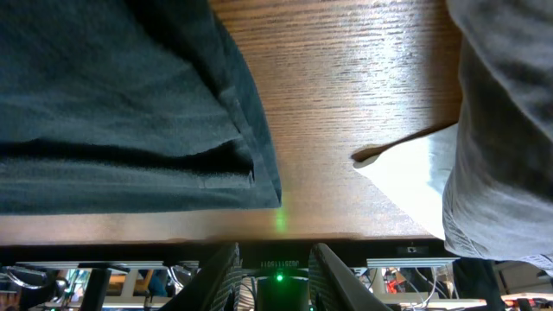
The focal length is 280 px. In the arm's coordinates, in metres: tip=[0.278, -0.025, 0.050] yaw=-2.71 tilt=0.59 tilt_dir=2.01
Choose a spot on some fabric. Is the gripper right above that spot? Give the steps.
Fabric: at (135, 136)
Where the gripper would land: (273, 116)
Offset right in the image ~ -0.063 m
Offset up in the image ~ -0.004 m
Image right, in the arm's axes = (cos(yaw), sin(yaw)) = (cos(-2.71), sin(-2.71)) = (-0.908, -0.418)
Image up, in the arm's axes = (-sin(yaw), cos(yaw)) = (0.418, -0.908)
Move = offset right * image right + offset up * image up = -0.063 * (-0.908, -0.418) + (-0.004) * (0.418, -0.908) = (0.056, 0.030) m
Target = tip + move = (0.278, -0.025) + (0.056, 0.030) = (0.334, 0.005) m
Length of the move = sqrt(0.056**2 + 0.030**2) = 0.064 m
Lined up (within 0.02 m)? 0.064 >= 0.02, so no
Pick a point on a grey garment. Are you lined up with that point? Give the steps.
Grey garment: at (498, 193)
Where the gripper would land: (273, 116)
Offset right in the image ~ 0.064 m
Offset up in the image ~ 0.024 m (as if seen from straight overhead; perspective puts the point's pixel below the landing spot)
Image right, in the arm's axes = (cos(yaw), sin(yaw)) = (cos(-2.71), sin(-2.71)) = (-0.908, -0.418)
Image up, in the arm's axes = (-sin(yaw), cos(yaw)) = (0.418, -0.908)
Move = offset right * image right + offset up * image up = 0.064 * (-0.908, -0.418) + 0.024 * (0.418, -0.908) = (-0.048, -0.049) m
Target = tip + move = (0.278, -0.025) + (-0.048, -0.049) = (0.230, -0.074) m
Length of the move = sqrt((-0.048)**2 + (-0.049)**2) = 0.069 m
Lined up (within 0.02 m)? 0.069 >= 0.02, so no
